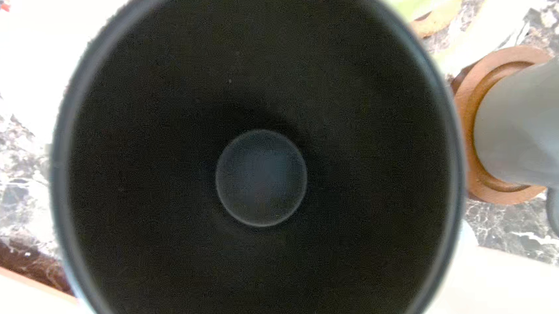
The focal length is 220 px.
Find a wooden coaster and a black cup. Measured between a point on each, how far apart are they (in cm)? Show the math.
Wooden coaster: at (508, 61), depth ≈ 15.9 cm
Black cup: at (257, 264), depth ≈ 10.1 cm
Gap in the image plane ≈ 21.1 cm
Depth gap = 15.9 - 10.1 = 5.8 cm
Total distance = sqrt(gap in the image plane^2 + depth gap^2) = sqrt(21.1^2 + 5.8^2) = 21.9 cm
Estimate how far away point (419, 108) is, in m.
0.055
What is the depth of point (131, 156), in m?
0.062
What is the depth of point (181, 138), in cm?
8.3
